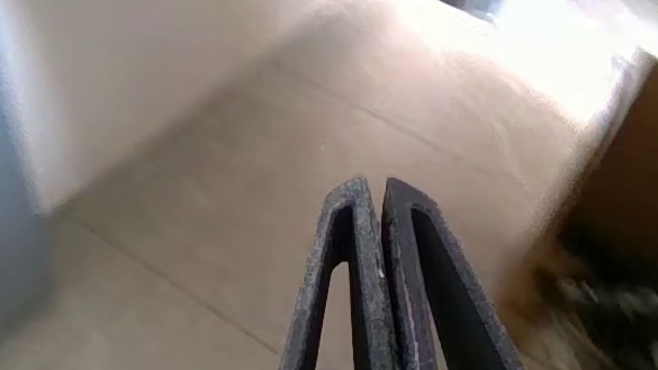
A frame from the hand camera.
Input: Is the gap between the camera and the spot at pixel (308, 159) smaller than 300 centimetres?
Output: yes
Input: What depth does the camera see the spot at pixel (236, 134) at?
Output: about 147 centimetres
Input: What's the range from the camera to the spot at pixel (7, 160)?
Output: about 88 centimetres
